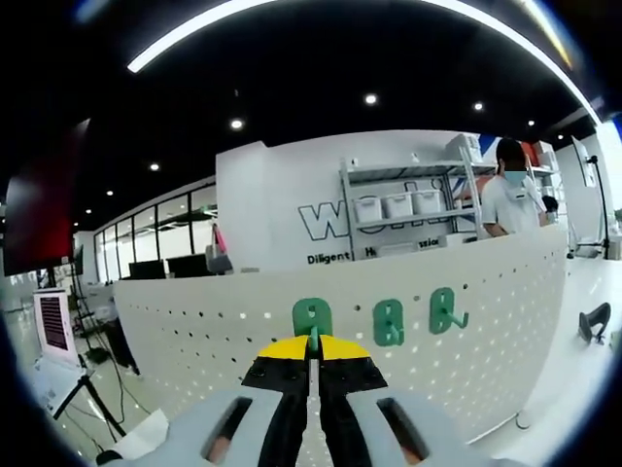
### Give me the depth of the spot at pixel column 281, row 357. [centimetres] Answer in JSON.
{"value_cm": 8}

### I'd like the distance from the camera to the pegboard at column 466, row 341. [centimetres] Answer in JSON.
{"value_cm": 15}

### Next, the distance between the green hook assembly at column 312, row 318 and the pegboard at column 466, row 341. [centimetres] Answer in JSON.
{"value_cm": 17}

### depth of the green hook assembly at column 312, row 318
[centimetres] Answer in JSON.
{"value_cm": 12}

